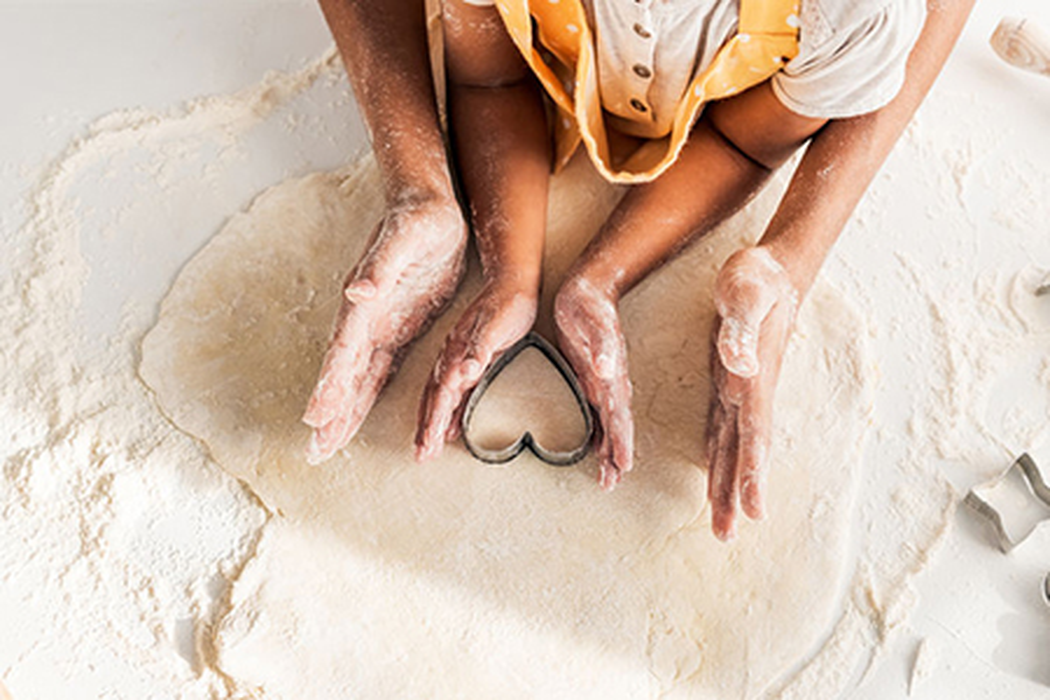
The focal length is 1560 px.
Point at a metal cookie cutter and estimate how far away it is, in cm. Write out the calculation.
Position in the image: (528, 435)
Opposite edges: (516, 456), (542, 337)
Apparent size = sqrt((542 - 516)^2 + (456 - 337)^2) = 122 px
Physical size ≈ 7.0 cm
Distance from the camera = focal length * physical size / apparent size = 1560 * 7.0 / 122 = 89.5 cm
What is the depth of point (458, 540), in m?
0.887
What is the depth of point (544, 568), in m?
0.882
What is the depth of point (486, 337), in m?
0.868
